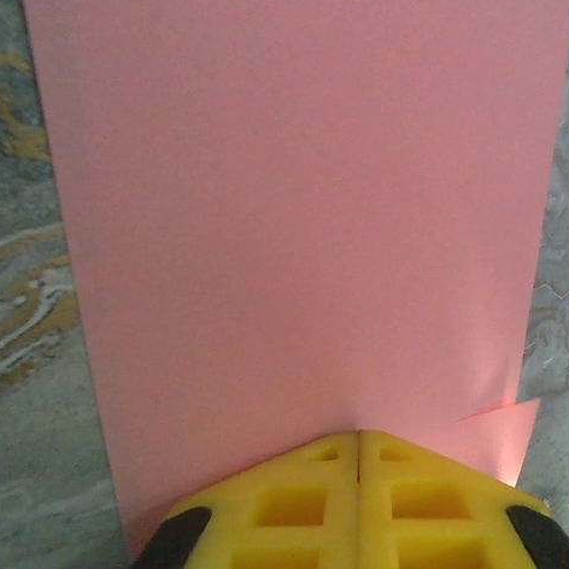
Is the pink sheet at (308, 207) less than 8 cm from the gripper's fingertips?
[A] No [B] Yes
[B]
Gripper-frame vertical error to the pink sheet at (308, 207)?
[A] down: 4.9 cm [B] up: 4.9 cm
[B]
